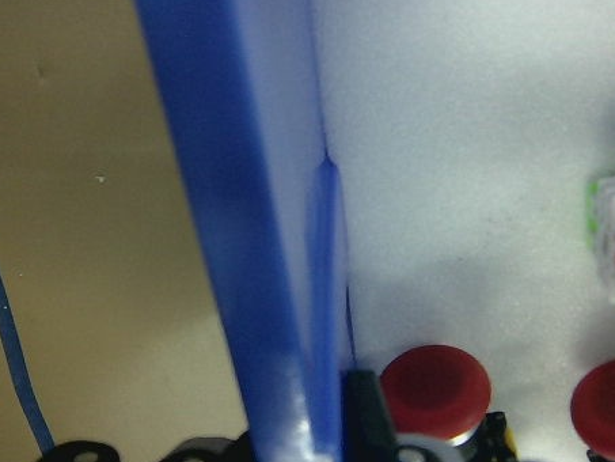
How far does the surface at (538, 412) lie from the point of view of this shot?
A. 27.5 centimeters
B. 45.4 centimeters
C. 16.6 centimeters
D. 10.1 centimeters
A
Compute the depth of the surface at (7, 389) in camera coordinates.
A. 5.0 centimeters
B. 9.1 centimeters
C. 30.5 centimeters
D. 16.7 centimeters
C
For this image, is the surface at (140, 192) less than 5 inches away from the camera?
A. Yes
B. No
B
